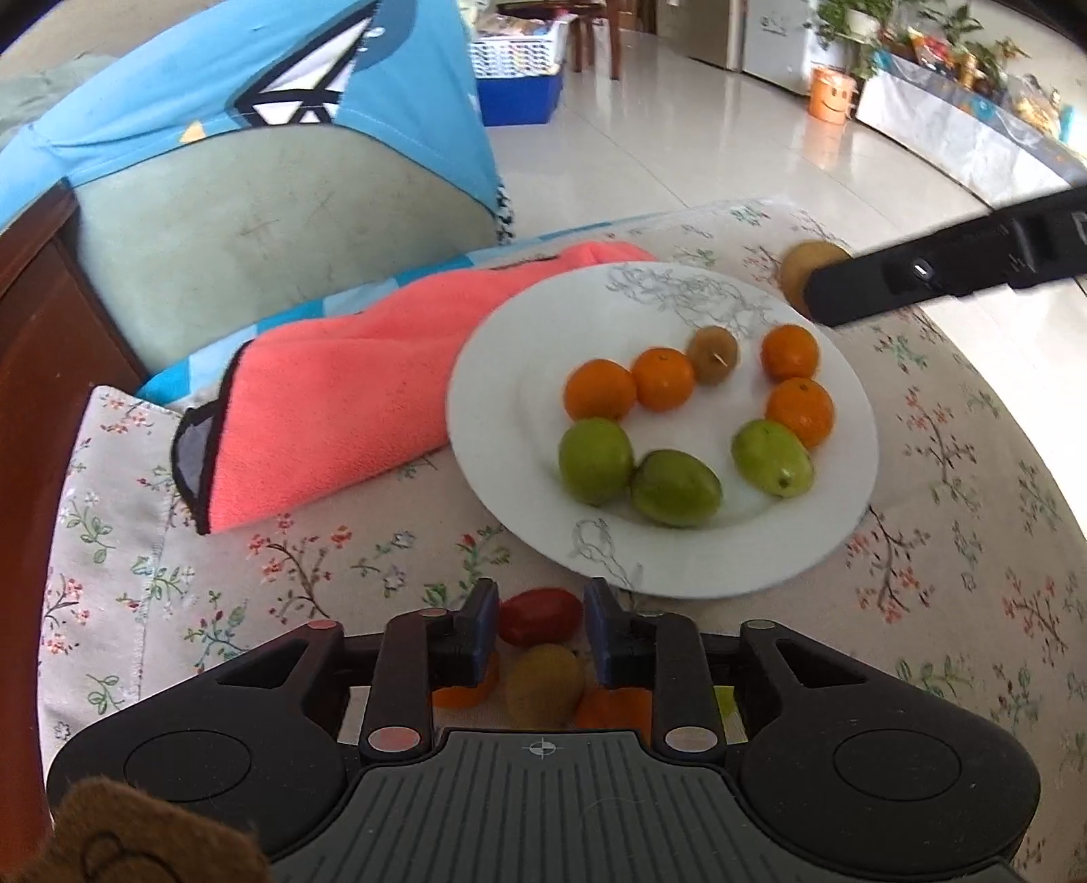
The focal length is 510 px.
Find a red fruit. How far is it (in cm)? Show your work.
Pixel: (534, 617)
Opposite edges: (536, 588), (543, 643)
Span in the image = √((543 - 536)² + (643 - 588)²) = 55 px
True span ≈ 1.9 cm
Depth = focal length · true span / span in the image = 510 · 1.9 / 55 = 17.6 cm
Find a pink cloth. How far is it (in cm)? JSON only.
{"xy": [330, 403], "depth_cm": 22.4}
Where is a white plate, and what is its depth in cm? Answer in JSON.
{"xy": [613, 311], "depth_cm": 27.3}
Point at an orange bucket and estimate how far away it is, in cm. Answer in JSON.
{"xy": [832, 87], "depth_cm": 145.4}
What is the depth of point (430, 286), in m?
0.277
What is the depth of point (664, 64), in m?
2.221
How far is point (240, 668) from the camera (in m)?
0.073
